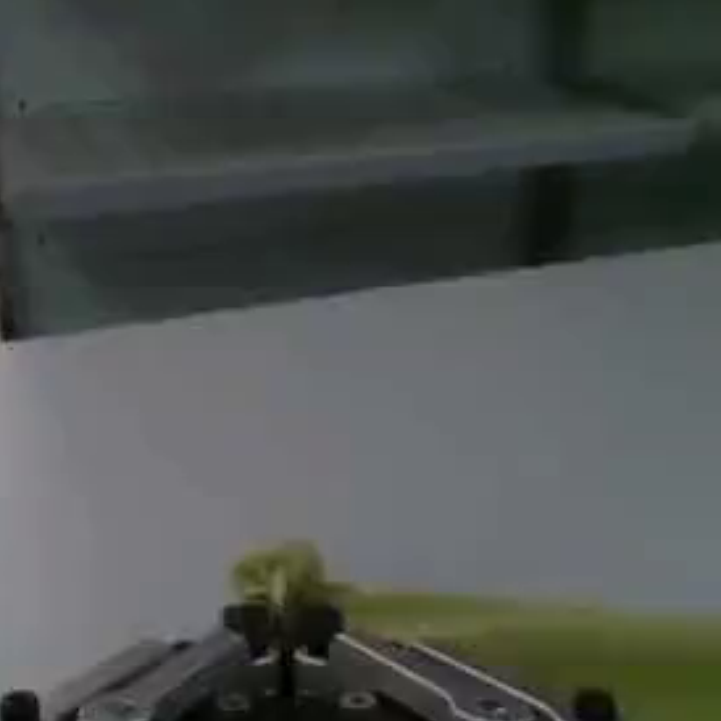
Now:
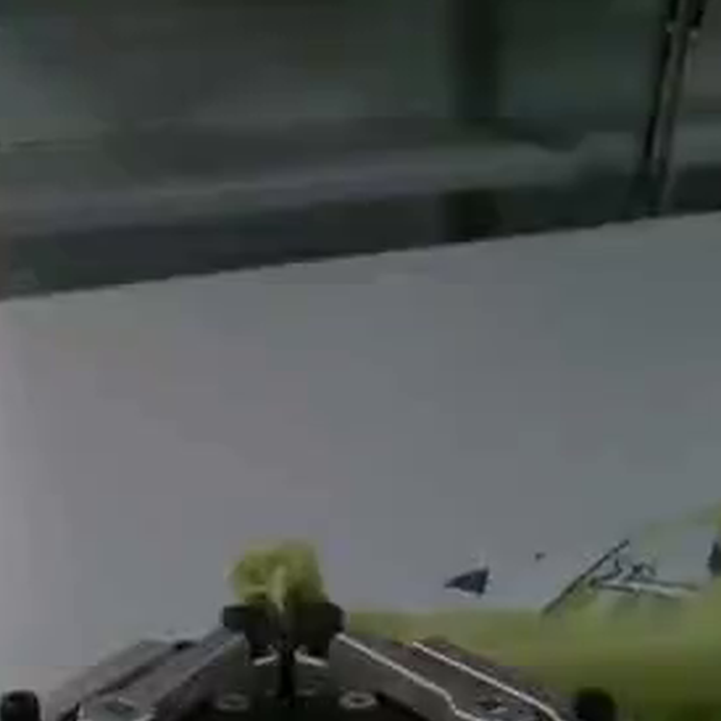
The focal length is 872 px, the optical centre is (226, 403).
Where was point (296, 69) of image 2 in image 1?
[359, 23]
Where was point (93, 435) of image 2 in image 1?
[144, 579]
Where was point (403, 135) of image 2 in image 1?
[481, 98]
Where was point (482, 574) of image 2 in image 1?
out of view
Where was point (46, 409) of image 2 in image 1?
[76, 526]
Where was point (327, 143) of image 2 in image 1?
[395, 108]
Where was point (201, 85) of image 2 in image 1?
[252, 41]
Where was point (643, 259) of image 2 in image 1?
out of view
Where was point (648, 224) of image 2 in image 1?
out of view
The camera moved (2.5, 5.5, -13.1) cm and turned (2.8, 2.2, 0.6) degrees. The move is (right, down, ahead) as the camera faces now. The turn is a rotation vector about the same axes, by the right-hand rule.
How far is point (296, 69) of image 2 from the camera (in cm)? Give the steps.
Match in image 1: (359, 23)
Lens distortion: small
Without the rotation = (359, 23) rotated by (-2.8, -2.2, -0.6) degrees = (319, 73)
Shift in x = 319 − 296 = 23 px
Pixels from centre = 319 − 226 = 93 px
Depth = (focal length × move right − pixels from centre × move ahead) ÷ shift = (872 × 2.5 − 93 × (-13.1)) ÷ 23 = (2180 − (-1218.3)) ÷ 23 = 3398.3 ÷ 23 = 147.8 cm
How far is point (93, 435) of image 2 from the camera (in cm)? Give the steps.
Match in image 1: (144, 579)
Lens distortion: small
Without the rotation = (144, 579) rotated by (-2.8, -2.2, -0.6) degrees = (111, 626)
Shift in y = 626 − 435 = 191 px
Pixels from centre = 626 − 403 = 223 px
Depth = (focal length × move down − pixels from centre × move ahead) ÷ shift = (872 × 5.5 − 223 × (-13.1)) ÷ 191 = (4796 − (-2921.3)) ÷ 191 = 7717.3 ÷ 191 = 40.4 cm
